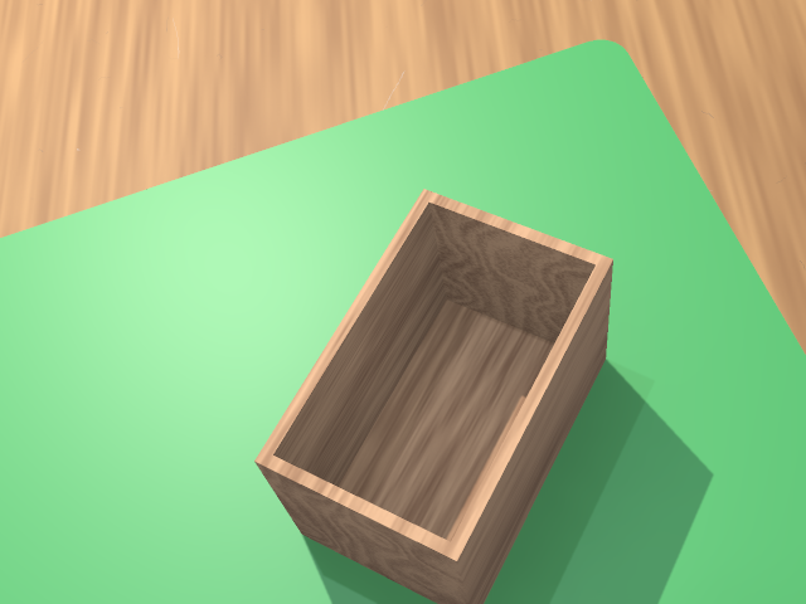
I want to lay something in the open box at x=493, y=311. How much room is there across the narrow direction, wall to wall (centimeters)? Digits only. 4.7
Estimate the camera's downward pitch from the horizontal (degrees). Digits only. 59
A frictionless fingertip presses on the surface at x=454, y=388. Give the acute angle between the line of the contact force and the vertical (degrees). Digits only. 0
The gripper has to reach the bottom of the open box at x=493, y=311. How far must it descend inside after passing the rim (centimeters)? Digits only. 5.2
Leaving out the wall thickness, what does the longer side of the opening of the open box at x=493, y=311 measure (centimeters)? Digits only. 7.9
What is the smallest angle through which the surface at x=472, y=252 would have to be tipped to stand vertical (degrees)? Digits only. 0
